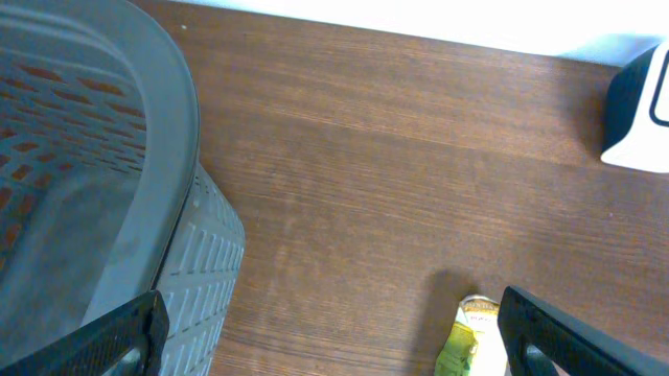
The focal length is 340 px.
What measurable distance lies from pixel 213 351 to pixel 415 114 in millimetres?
359

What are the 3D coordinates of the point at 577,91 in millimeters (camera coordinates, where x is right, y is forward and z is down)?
(313, 436, -127)

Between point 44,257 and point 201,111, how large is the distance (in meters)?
0.236

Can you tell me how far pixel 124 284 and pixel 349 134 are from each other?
1.106 ft

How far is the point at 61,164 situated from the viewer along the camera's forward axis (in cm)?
37.1

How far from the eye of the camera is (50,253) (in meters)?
0.365

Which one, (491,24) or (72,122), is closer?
(72,122)

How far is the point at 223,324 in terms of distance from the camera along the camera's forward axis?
36.7 centimetres

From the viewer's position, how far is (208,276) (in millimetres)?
253

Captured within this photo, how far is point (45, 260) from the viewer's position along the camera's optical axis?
1.191 feet

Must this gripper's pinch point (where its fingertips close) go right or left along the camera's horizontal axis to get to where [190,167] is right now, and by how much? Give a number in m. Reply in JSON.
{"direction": "left", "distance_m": 0.054}

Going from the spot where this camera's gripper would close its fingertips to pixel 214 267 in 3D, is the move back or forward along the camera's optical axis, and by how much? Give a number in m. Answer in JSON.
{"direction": "forward", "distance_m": 0.172}

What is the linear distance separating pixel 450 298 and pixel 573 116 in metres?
0.281

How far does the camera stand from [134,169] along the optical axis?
37.0cm

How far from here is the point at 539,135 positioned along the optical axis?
42.1 cm

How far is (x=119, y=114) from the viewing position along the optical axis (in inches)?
9.59

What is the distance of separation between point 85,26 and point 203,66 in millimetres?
327

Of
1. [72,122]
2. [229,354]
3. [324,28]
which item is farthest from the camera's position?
[324,28]

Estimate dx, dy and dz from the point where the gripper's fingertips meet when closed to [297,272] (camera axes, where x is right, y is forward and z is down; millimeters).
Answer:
(-43, 288, 60)

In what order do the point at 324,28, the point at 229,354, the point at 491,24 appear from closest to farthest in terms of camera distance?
the point at 229,354
the point at 491,24
the point at 324,28

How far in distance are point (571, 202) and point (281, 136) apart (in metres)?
0.358

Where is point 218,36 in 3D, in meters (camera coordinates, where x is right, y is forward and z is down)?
(-0.161, 0.464, -0.211)

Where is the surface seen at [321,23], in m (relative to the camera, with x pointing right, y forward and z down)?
(-0.020, 0.467, -0.229)

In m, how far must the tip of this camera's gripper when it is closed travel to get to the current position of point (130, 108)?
0.216

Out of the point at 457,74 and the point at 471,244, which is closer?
the point at 471,244

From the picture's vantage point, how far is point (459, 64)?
448 millimetres

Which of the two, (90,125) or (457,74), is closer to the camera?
(90,125)
